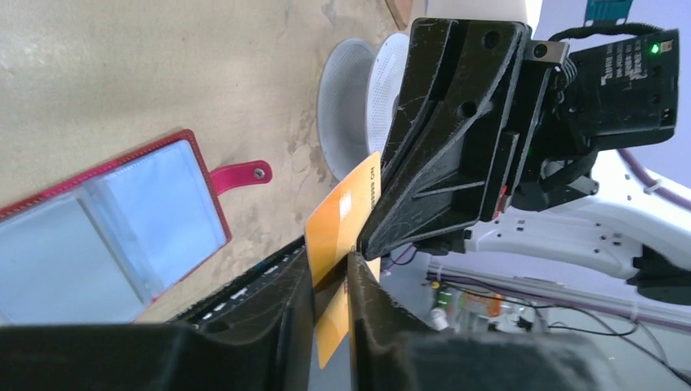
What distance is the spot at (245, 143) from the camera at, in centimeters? 32.1 centimeters
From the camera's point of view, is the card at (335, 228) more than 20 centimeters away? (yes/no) No
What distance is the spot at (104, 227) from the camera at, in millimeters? 216 millimeters
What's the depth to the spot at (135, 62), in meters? 0.230 meters
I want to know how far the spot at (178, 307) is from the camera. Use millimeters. 278 millimeters
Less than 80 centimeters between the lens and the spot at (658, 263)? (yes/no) Yes
